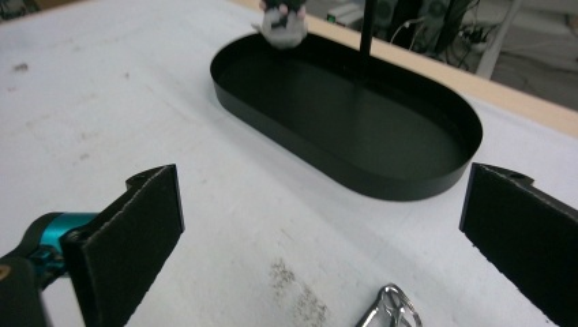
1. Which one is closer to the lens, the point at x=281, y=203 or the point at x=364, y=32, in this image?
The point at x=281, y=203.
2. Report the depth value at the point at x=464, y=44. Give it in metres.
Approximately 1.723 m.
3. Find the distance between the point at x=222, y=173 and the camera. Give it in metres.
0.267 m or so.
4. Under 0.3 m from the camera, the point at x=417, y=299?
yes
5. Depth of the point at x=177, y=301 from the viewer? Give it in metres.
Around 0.194 m.
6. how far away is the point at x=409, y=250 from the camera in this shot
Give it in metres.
It's 0.215 m away.
